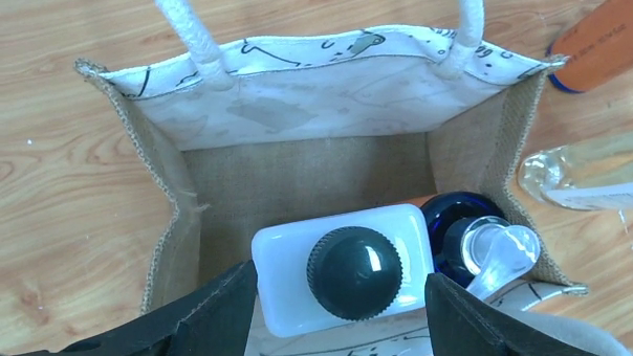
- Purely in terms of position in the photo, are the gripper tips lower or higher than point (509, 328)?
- Higher
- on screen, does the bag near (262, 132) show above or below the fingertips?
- Above
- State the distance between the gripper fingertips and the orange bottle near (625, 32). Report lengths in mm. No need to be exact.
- Approx. 287 mm
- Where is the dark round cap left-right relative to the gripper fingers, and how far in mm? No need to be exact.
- 5 mm right
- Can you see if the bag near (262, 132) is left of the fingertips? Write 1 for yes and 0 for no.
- 1
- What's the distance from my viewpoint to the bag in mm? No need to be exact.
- Approx. 289 mm
